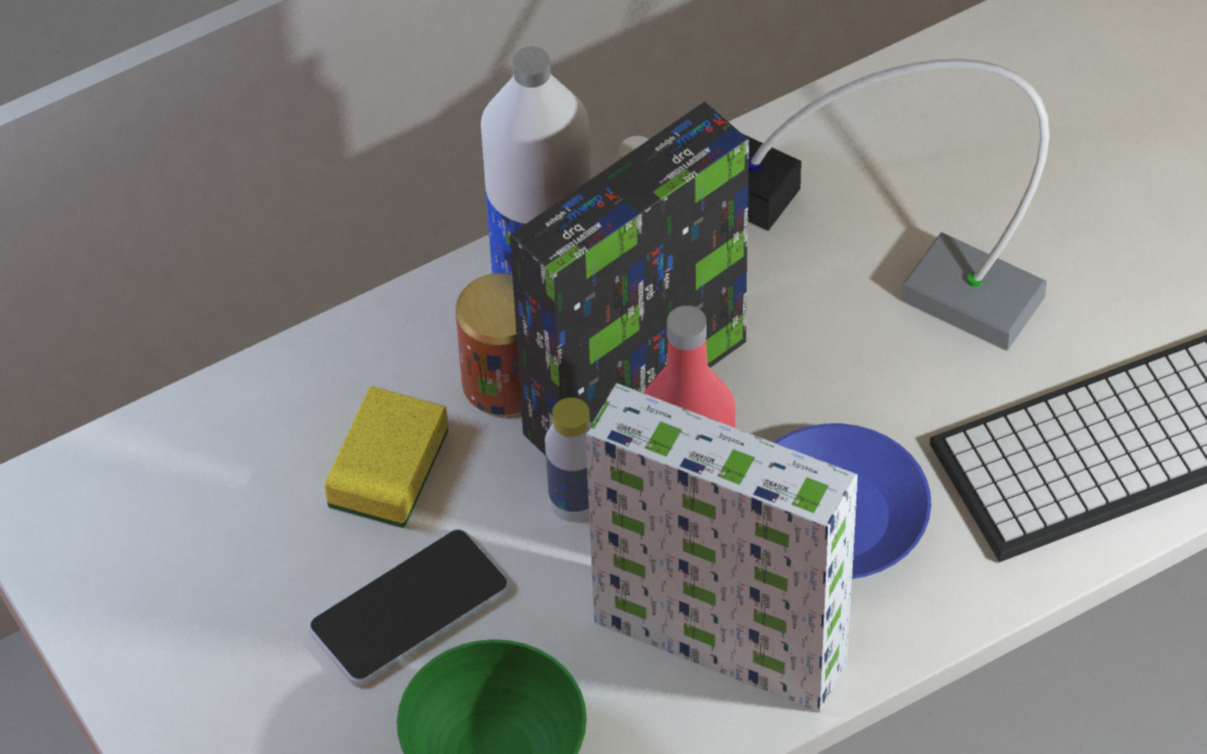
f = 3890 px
From the lens, the box at (632, 268) is about 3.10 m away.
The direct distance between the box at (632, 268) and the phone at (408, 606) works out to 0.33 m.
The camera sees the phone at (408, 606) at a depth of 3.16 m.
The spot at (1186, 560) is at a depth of 3.92 m.
